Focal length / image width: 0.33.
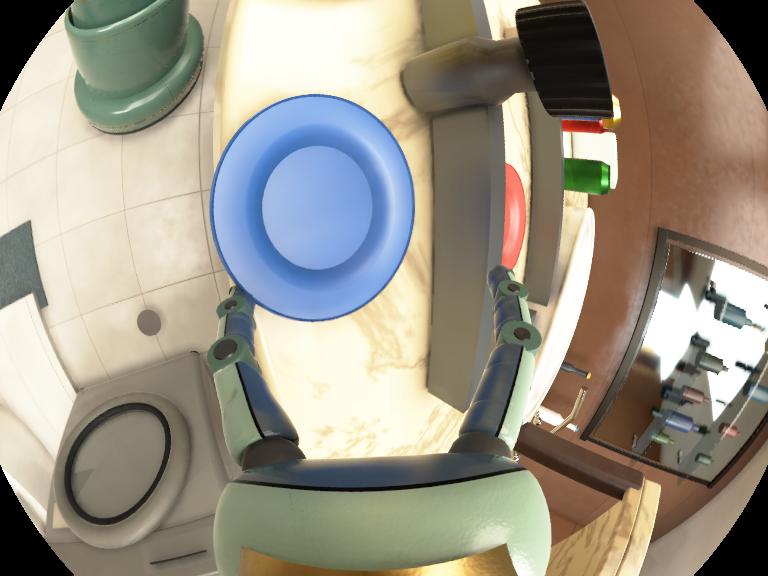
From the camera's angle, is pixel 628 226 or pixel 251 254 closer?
pixel 251 254

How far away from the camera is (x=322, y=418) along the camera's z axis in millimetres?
145

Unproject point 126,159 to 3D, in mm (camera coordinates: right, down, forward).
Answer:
(-858, -428, 453)

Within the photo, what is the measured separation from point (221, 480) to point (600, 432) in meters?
1.782

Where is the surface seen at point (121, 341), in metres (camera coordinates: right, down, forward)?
(-0.971, 0.198, 0.567)

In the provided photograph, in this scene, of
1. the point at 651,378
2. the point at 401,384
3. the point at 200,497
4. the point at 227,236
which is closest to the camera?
the point at 227,236

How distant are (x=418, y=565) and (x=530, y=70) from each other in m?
0.139

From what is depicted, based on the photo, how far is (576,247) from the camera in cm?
31.2

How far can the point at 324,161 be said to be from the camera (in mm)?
101

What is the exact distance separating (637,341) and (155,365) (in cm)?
207.5

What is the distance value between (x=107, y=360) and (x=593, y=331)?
2.159 metres

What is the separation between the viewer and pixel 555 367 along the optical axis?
605 mm

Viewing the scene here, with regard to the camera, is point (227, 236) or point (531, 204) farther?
point (531, 204)

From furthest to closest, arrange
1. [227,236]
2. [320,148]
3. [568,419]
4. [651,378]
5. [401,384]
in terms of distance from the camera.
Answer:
[651,378] > [568,419] > [401,384] > [320,148] > [227,236]

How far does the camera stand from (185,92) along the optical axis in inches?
18.49

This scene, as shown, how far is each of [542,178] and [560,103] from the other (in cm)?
23.8

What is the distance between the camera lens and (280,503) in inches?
0.89

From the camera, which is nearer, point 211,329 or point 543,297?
point 543,297

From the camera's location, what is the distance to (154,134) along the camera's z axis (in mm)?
495

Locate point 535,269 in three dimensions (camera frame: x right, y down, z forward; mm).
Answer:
(208, -25, 307)

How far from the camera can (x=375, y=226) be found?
0.126 m

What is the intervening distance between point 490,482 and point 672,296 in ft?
4.540

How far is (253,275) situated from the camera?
85mm
